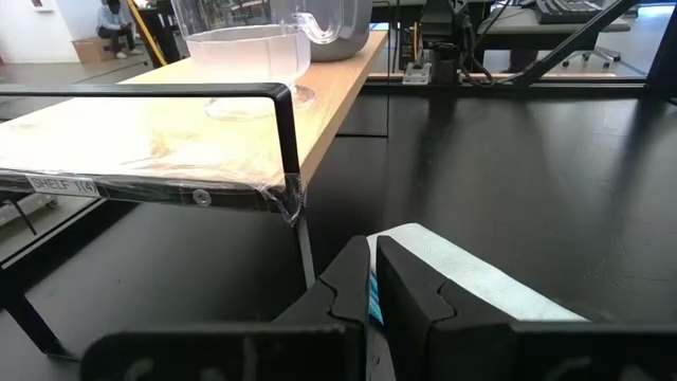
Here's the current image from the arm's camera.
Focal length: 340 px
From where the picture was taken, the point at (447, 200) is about 36.2 centimeters away.
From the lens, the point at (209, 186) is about 12.8 centimeters away.
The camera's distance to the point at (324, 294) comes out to 6.7 centimeters.
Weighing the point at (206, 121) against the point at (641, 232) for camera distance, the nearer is the point at (206, 121).
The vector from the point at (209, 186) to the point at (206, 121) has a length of 7.2 centimeters.
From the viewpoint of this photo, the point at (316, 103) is 20.5 centimeters away.
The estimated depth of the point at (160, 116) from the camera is 19.7 centimeters.
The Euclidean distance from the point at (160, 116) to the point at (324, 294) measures 17.7 centimeters.
